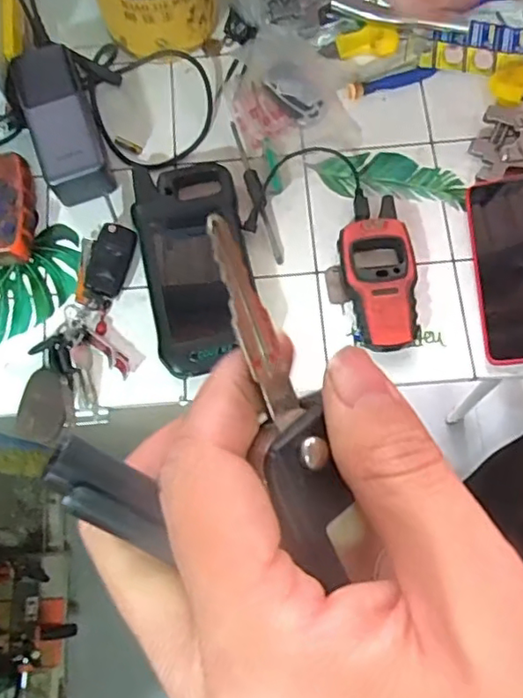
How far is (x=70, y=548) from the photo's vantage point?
1.117m

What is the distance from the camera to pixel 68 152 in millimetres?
491

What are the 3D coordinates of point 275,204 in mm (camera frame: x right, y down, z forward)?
(12, -127, 522)

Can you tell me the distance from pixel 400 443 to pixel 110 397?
403 mm

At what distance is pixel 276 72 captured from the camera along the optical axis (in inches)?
21.25

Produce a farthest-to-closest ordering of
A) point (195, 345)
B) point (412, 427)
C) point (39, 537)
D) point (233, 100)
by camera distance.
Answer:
point (39, 537), point (233, 100), point (195, 345), point (412, 427)

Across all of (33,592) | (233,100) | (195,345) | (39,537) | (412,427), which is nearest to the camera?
(412,427)

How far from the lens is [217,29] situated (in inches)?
22.07

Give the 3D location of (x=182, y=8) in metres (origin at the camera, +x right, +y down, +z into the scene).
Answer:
(-0.068, -0.293, 0.504)

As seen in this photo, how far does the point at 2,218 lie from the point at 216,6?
27.7 cm

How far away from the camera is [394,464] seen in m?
0.106

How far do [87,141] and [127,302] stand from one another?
139 millimetres

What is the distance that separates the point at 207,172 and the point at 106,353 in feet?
0.586

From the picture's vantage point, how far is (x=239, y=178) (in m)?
0.519

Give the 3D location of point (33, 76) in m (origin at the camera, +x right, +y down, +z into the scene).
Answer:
(-0.196, -0.233, 0.502)

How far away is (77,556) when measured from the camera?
1.114 meters

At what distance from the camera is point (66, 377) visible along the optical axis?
47.2 cm

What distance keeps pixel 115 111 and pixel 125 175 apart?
71 millimetres

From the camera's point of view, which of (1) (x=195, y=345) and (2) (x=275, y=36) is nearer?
(1) (x=195, y=345)

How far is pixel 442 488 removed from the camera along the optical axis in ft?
0.339

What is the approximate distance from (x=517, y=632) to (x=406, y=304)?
400 millimetres

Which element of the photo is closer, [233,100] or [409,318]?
[409,318]

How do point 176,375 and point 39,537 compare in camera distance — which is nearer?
point 176,375
